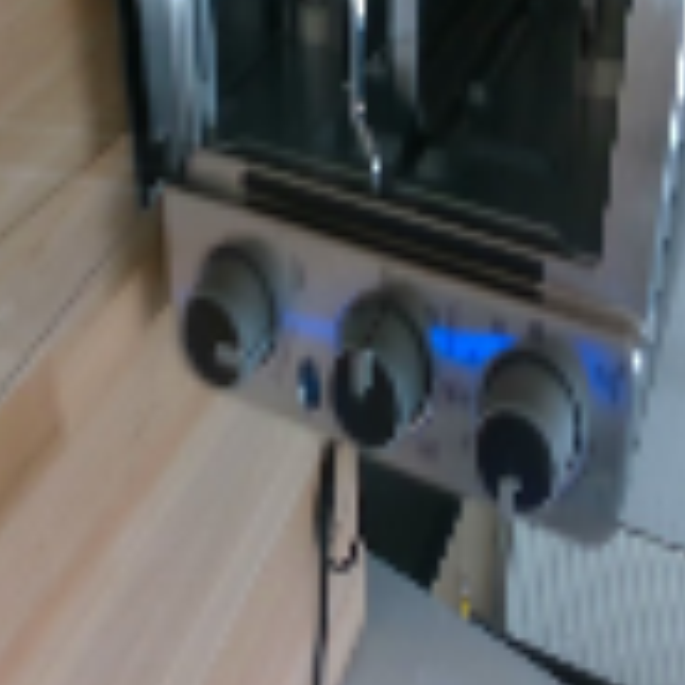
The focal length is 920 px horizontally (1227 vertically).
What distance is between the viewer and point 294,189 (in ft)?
1.176

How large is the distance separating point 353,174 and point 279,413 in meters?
0.084

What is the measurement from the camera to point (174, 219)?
1.253ft

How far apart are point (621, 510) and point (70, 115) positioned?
0.231 meters

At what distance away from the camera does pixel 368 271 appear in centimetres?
34.3

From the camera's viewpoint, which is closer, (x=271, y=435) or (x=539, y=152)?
(x=539, y=152)

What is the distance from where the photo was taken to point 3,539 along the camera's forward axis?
35.0 cm

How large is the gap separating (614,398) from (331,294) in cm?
10.9

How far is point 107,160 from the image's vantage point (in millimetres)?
373

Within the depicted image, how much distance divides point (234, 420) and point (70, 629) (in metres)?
0.141

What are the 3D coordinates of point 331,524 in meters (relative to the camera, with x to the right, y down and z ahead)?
(-0.008, 0.099, 0.664)

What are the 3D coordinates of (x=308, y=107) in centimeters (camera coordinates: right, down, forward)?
(-1.4, -7.5, 39.4)

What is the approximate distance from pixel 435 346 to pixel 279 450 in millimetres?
249

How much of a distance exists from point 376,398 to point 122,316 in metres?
0.128

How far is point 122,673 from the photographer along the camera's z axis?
1.455 ft

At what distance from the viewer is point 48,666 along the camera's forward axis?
38.8 cm

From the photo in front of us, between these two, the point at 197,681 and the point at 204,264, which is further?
the point at 197,681

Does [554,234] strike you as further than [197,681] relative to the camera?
No

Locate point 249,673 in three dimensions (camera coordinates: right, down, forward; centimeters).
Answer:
(-5.9, 15.8, 58.4)

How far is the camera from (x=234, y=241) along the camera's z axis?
14.58 inches

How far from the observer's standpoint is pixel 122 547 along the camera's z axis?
0.426 m
